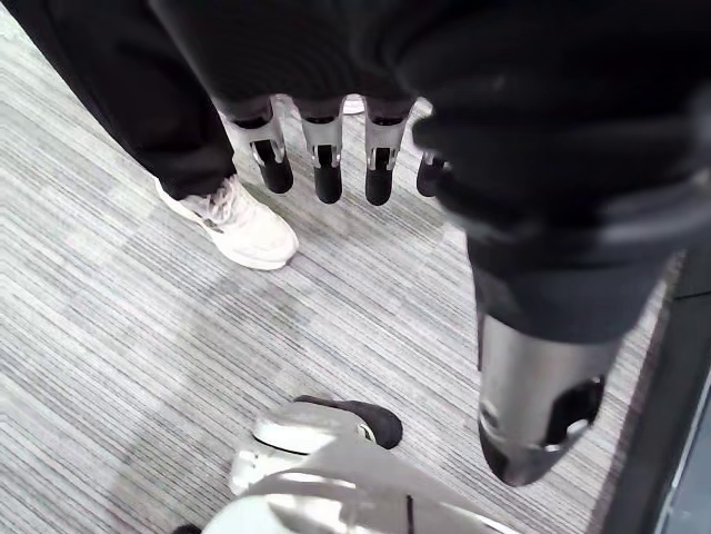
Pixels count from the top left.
How far does the spot at pixel (12, 21) lie from the point of view of this shot (millimeters)? Roughly is fine. Don't use digits.
Answer:
Six hundred ninety-four millimetres
How far away from the viewer does the spot at pixel (599, 405) sit (millimeters)? Roughly is fine. Don't use digits.
Answer:
Eighty-five millimetres
The spot at pixel (182, 23) or the spot at pixel (144, 51): which one is nearer the camera?
Answer:
The spot at pixel (182, 23)
How far does the spot at pixel (73, 284) lie from the point of view of this shot (millimeters)? Roughly is fine. Don't use digits.
Answer:
Five hundred fifty-six millimetres
The spot at pixel (599, 405) is how far from the spot at pixel (144, 51) (millimeters)? Roughly is fine. Don't use digits.
Answer:
Four hundred millimetres
